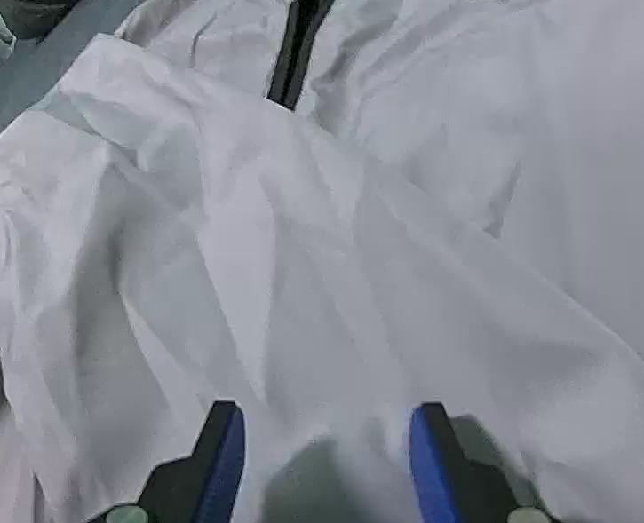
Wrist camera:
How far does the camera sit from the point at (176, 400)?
7.0 inches
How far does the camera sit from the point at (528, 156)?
6.1 inches
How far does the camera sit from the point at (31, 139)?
11.9 inches
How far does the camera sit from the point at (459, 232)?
6.0 inches
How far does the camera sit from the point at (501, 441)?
4.6 inches
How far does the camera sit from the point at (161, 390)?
7.2 inches
